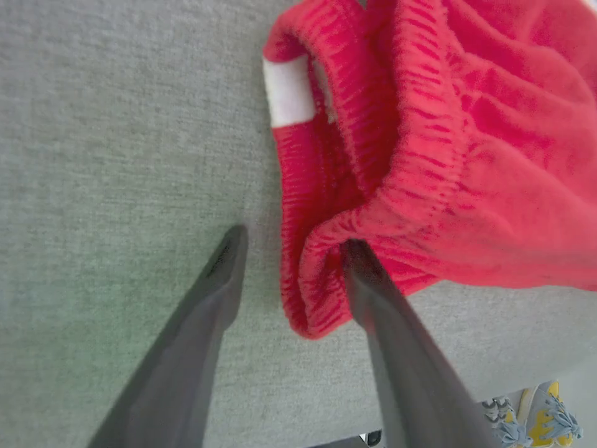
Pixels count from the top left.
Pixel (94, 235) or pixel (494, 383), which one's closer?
pixel (94, 235)
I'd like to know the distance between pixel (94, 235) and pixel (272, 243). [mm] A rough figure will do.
54 millimeters
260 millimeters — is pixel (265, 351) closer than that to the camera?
yes
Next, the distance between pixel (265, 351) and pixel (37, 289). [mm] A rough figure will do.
77 millimeters
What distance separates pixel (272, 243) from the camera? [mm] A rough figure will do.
103 millimeters
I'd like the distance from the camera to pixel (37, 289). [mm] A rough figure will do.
82 millimeters
